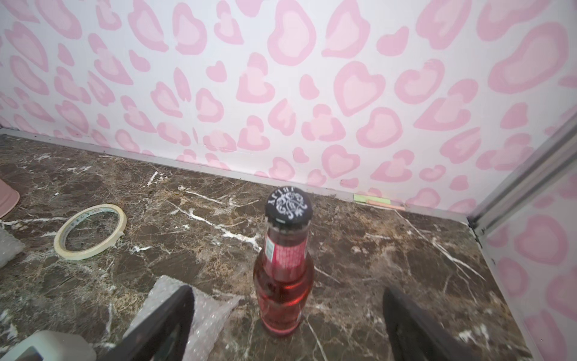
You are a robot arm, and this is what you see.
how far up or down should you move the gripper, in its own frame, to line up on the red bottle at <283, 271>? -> 2.8 cm down
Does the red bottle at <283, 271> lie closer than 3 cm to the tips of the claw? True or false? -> false
